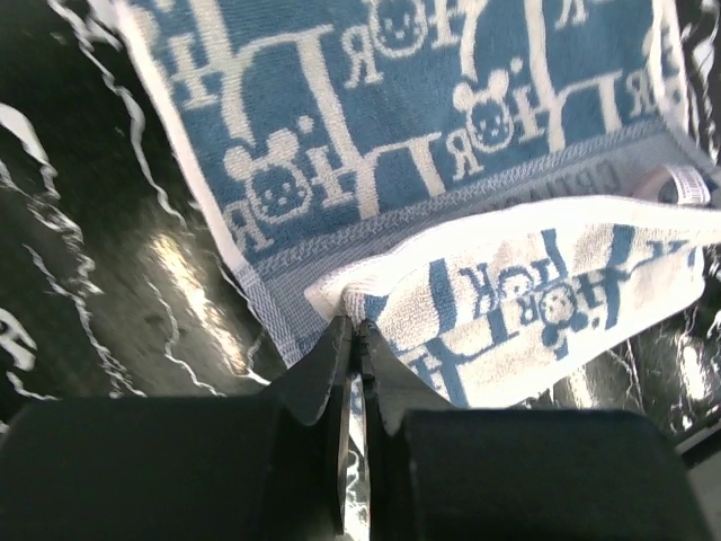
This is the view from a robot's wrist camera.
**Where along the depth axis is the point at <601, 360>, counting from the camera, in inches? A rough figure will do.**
11

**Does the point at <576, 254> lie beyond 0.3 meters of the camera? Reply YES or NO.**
NO.

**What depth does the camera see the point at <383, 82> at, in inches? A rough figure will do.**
8

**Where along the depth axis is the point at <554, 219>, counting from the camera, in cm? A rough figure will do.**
22

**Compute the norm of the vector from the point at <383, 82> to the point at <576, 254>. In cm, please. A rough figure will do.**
13

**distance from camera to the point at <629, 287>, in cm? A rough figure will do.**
27

